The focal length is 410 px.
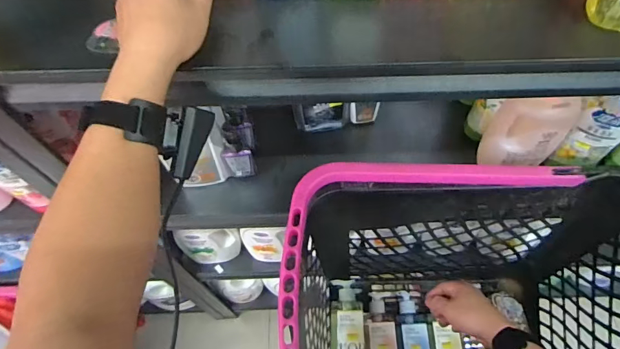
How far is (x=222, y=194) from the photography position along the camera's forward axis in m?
0.75

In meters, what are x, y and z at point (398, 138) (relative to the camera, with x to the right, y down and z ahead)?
(0.166, -0.067, 0.762)

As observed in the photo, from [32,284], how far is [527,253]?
86.0cm

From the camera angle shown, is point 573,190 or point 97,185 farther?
point 573,190

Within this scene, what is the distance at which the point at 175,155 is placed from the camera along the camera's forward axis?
1.294ft

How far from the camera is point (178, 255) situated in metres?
1.03

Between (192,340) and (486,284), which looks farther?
(192,340)

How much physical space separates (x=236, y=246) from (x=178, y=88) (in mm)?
591

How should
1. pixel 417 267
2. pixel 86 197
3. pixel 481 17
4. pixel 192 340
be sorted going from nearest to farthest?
pixel 86 197 → pixel 481 17 → pixel 417 267 → pixel 192 340

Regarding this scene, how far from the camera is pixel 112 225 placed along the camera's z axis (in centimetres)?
33.6

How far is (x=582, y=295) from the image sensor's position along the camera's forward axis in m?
0.74

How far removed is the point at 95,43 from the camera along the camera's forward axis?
0.43 m

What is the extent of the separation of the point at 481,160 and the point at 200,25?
501 millimetres

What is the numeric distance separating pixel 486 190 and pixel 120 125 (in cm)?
52.0

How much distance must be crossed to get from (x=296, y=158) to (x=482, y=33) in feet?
1.29

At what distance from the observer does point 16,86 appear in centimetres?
45.3

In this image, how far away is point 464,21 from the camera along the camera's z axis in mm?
447

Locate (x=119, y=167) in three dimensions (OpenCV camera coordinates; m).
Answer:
(-0.151, -0.005, 0.343)

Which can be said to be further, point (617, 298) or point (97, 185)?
point (617, 298)

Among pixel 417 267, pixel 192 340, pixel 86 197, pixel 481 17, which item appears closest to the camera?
pixel 86 197

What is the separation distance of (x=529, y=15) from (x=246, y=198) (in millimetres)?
528

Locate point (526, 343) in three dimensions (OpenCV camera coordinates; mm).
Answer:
(268, 209, 490)

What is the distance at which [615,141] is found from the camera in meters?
0.60
